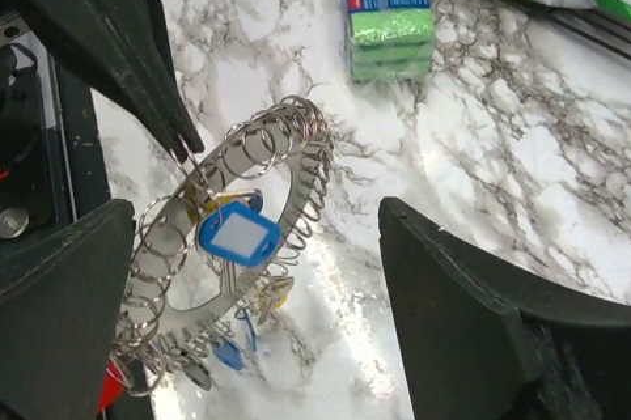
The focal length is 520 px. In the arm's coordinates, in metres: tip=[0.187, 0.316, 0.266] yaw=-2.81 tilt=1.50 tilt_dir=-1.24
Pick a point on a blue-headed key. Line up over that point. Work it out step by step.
Blue-headed key: pixel (236, 234)
Going straight down, the gripper lands at: (298, 387)
Offset right in the image ≈ -0.013 m
Offset up in the image ≈ 0.016 m
Image right, in the arm's axes = (cos(yaw), sin(yaw)) = (cos(-2.81), sin(-2.81)) = (-0.946, -0.326)
Image up, in the arm's axes = (-sin(yaw), cos(yaw)) = (0.326, -0.946)
Move = offset right · image right + offset up · image up = -0.013 · (-0.946, -0.326) + 0.016 · (0.326, -0.946) = (0.018, -0.011) m
Goal = tip + move = (0.187, 0.316) + (0.018, -0.011) = (0.205, 0.305) m
Distance to move = √(0.018² + (-0.011)²) = 0.021 m
Lined up to begin with (within 0.02 m)? 0.021 ≥ 0.02, so no
